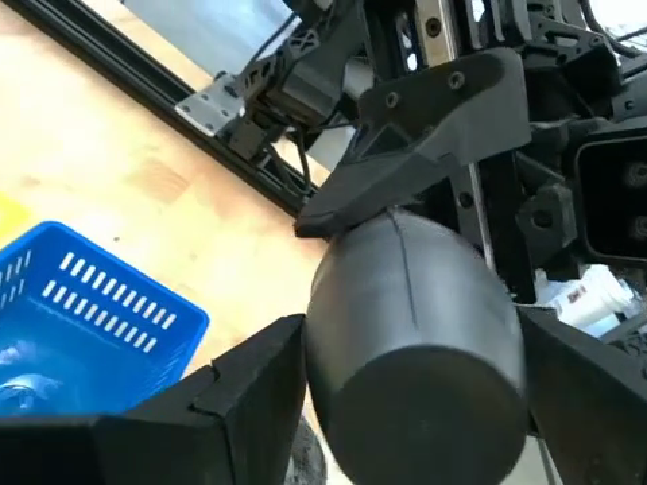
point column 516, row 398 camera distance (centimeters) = 6.9
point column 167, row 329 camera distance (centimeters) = 29.3
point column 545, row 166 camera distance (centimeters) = 14.9
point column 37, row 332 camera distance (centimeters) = 28.0
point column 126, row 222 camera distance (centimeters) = 38.1
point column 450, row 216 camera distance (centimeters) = 15.7
